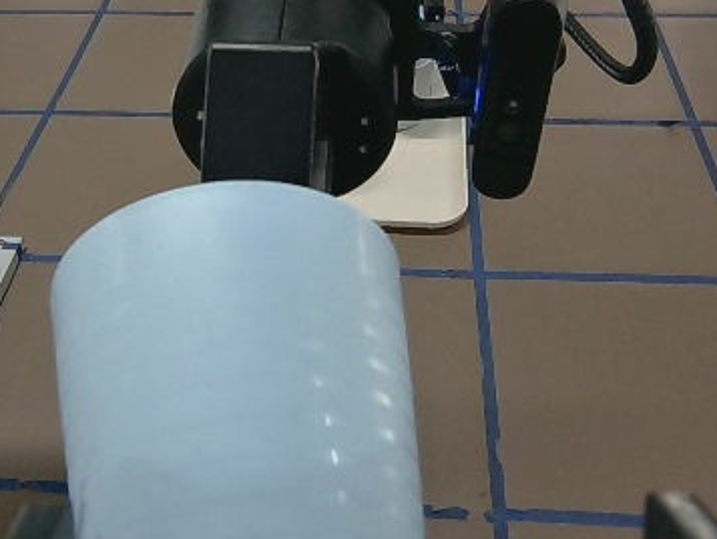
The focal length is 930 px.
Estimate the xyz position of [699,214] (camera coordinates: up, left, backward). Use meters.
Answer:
(0.053, -0.320, -0.906)

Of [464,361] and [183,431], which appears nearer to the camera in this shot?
[183,431]

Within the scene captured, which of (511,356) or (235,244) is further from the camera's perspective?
(511,356)

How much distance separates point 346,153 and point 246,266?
0.128m

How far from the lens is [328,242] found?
191 millimetres

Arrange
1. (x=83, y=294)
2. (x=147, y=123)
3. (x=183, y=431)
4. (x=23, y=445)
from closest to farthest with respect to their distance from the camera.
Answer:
(x=183, y=431) < (x=83, y=294) < (x=23, y=445) < (x=147, y=123)

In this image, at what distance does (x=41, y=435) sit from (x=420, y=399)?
29.7 cm

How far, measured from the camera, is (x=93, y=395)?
175 millimetres

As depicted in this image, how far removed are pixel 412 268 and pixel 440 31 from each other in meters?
0.544

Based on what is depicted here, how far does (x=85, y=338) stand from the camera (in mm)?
182

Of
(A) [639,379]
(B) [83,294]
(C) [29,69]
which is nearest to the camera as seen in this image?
(B) [83,294]

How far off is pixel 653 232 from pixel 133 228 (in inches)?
30.29

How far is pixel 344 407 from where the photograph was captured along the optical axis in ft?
0.567

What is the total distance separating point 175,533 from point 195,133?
160mm

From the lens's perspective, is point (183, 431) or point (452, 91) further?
point (452, 91)

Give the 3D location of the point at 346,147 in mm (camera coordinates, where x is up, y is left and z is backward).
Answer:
(39, 4, -299)

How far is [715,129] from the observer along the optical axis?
1.001m

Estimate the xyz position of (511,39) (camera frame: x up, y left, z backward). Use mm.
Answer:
(73, -48, -296)

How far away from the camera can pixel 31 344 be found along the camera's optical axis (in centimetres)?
79.0

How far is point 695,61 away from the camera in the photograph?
1100mm

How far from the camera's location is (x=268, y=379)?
169 mm

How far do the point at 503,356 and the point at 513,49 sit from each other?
50.7 cm

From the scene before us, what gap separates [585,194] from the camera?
3.049 feet
